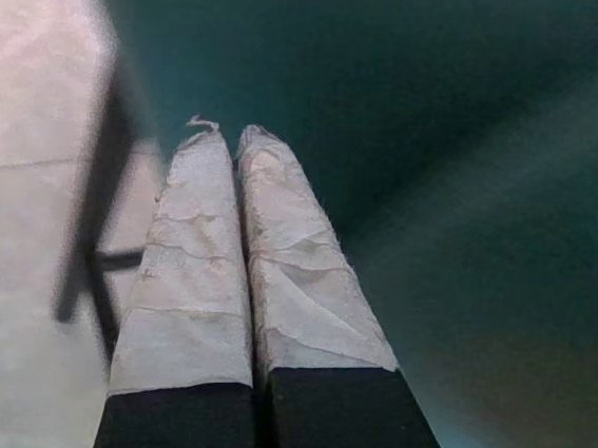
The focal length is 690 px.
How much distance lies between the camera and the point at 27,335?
0.73 meters

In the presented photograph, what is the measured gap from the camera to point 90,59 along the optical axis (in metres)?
0.99

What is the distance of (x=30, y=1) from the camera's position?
3.359ft

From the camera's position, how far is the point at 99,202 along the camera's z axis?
0.52m

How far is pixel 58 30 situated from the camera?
1.01 meters

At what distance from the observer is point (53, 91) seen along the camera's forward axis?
3.068 feet

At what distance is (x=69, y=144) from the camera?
888 mm

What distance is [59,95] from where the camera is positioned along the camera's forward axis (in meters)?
0.93
